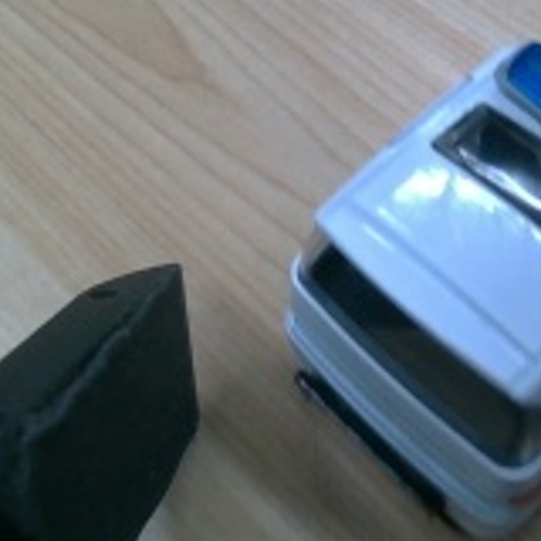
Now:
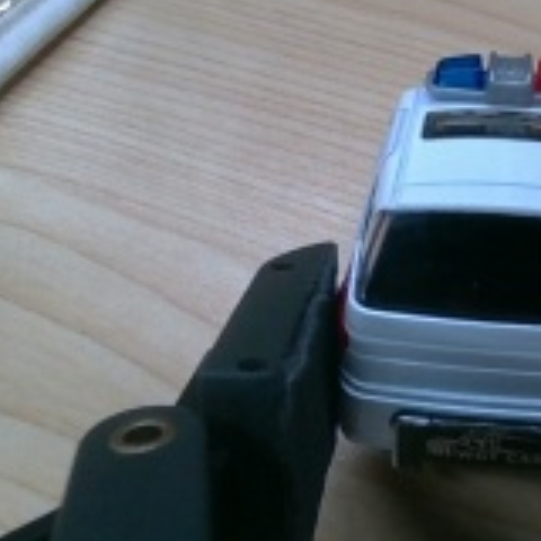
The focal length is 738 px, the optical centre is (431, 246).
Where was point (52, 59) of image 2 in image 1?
out of view
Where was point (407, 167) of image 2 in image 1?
moved
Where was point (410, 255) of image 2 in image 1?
moved
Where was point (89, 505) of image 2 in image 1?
on the gripper
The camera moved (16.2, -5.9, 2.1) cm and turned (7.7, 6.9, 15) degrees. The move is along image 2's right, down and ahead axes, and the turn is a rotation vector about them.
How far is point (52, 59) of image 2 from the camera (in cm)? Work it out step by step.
Match in image 1: out of view, so can't triangulate
Depth by eye: about 17.2 cm
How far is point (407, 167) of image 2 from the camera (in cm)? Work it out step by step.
Match in image 1: it moved, so can't triangulate
Depth by eye: about 8.7 cm
